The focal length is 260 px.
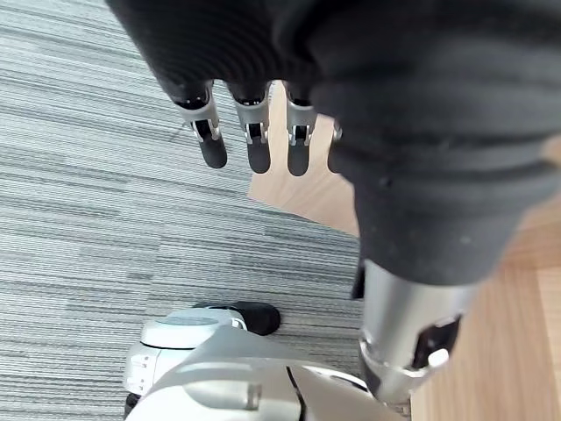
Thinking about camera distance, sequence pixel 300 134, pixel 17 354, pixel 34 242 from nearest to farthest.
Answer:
1. pixel 300 134
2. pixel 17 354
3. pixel 34 242

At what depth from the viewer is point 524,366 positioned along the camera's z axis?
2.065ft

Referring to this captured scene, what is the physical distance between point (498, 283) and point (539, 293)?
0.134 meters

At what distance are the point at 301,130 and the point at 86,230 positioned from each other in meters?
0.597

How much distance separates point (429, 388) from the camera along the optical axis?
1.922ft

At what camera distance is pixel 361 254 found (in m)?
0.060

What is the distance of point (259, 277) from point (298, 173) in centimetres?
46.7

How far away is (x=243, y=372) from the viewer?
11.1cm

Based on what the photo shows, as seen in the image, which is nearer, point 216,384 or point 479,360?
point 216,384

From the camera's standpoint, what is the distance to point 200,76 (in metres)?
0.071

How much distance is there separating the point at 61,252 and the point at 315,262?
537mm

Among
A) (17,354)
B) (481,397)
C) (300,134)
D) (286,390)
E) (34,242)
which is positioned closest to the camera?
(286,390)

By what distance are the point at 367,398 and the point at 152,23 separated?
0.455ft

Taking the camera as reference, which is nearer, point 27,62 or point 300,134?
point 300,134

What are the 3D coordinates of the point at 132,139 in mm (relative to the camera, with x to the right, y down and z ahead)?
(-375, -190, 640)

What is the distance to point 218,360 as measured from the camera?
0.433ft

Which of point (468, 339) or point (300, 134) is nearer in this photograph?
point (300, 134)

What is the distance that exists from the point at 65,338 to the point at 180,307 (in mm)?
203

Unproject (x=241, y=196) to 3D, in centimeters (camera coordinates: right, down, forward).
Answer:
(-12.0, -5.8, 66.6)

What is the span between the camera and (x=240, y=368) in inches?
4.48

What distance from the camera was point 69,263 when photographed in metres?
0.534

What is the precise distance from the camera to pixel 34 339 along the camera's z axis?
0.485m

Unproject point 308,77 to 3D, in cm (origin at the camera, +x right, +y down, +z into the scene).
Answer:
(0.4, -3.2, 6.0)
